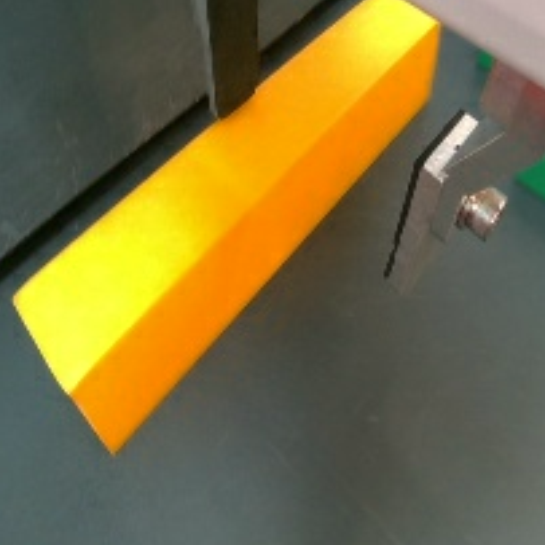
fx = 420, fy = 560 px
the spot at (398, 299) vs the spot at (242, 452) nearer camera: The spot at (242, 452)
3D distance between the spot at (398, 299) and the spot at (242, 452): 3in
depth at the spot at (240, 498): 5in
